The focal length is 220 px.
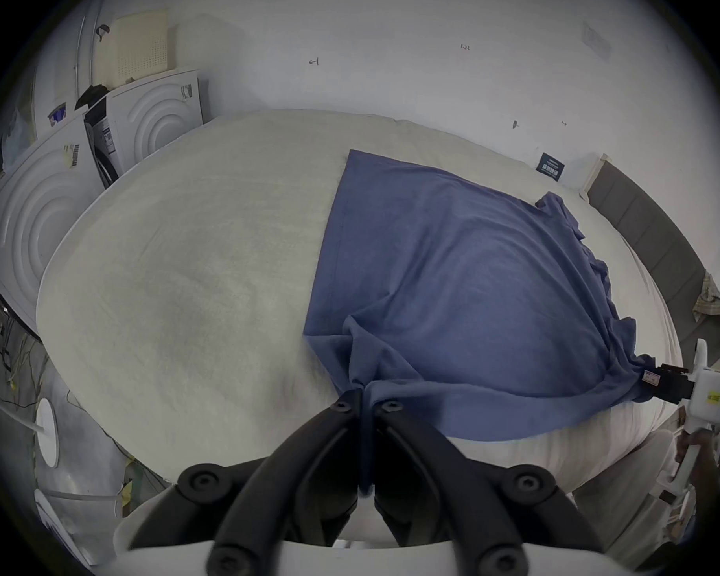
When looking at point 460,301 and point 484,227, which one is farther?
point 484,227

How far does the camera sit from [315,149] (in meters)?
0.416

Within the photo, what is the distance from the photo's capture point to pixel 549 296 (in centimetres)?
24.2

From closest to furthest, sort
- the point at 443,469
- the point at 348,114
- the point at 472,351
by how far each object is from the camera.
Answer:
the point at 443,469 → the point at 472,351 → the point at 348,114

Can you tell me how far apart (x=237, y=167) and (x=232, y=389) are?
1.296ft

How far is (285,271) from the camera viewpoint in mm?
216

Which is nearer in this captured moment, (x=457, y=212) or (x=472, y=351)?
(x=472, y=351)

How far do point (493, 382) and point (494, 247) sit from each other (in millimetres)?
195

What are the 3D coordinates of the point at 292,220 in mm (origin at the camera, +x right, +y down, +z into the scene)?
(-84, -84, 264)

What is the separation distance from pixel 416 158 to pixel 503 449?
54.3 cm

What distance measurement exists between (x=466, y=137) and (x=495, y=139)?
0.159 metres

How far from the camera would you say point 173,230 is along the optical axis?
0.776 feet

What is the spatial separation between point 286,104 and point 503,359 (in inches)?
50.53

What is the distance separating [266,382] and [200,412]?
0.062 meters

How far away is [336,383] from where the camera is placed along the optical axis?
0.152 m

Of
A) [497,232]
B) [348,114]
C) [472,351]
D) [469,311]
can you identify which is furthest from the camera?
[348,114]

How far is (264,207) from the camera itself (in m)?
0.276

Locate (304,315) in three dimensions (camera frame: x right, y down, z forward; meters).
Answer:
(-0.049, 0.023, 0.190)

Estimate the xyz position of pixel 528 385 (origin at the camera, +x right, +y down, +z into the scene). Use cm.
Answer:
(16.9, 9.7, 16.9)

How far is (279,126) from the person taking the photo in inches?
21.29

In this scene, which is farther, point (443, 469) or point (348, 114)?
point (348, 114)

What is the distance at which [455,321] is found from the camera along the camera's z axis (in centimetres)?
20.2

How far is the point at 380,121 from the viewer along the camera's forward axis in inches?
27.75
